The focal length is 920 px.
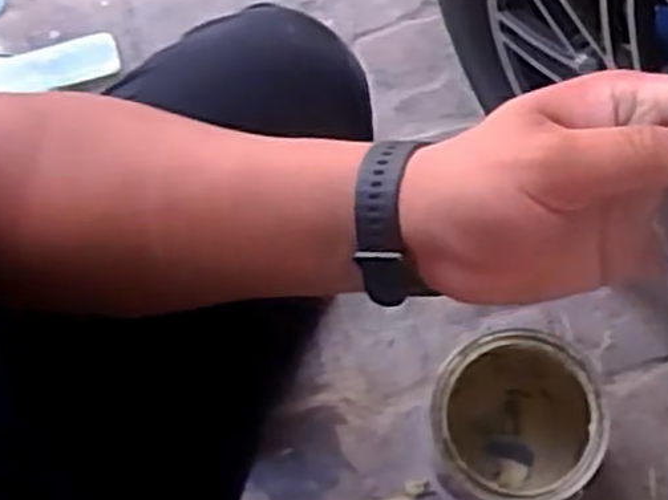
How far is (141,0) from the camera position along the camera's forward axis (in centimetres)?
115.4

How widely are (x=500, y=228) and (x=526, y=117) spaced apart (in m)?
0.043

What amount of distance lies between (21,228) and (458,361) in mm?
472

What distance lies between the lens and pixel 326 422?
961 mm

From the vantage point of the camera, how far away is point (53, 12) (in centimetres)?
117.0

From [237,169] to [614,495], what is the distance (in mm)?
656

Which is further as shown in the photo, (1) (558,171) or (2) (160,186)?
(2) (160,186)

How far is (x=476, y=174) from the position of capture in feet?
1.098

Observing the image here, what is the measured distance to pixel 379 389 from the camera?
0.968 metres

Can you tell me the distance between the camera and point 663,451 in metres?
0.905

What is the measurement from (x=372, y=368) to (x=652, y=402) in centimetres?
29.8

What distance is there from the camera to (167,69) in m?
0.559

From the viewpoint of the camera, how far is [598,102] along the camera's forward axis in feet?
1.100

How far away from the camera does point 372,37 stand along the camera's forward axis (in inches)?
44.60

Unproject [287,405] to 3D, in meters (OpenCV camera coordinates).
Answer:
(-0.046, 0.162, 0.971)

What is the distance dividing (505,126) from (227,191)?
0.422 ft

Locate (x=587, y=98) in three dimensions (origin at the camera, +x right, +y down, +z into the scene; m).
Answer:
(0.096, -0.057, 0.337)

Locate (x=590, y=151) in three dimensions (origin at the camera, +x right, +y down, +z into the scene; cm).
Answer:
(9.1, -3.5, 31.6)

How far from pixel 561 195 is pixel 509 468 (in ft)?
2.134
